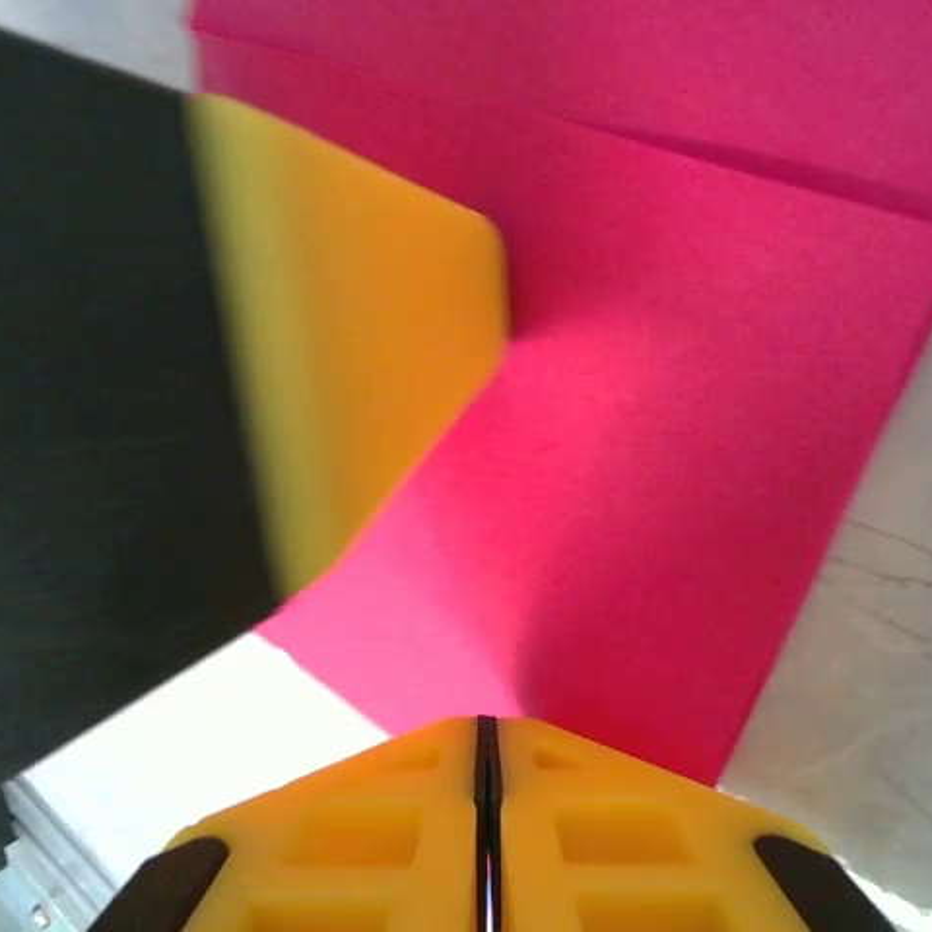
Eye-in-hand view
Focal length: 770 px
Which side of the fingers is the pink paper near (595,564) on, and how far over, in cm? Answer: 1.2 cm right
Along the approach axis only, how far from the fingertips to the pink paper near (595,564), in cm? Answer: 0.7 cm
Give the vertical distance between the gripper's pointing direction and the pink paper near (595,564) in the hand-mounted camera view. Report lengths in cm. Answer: 2.4 cm up
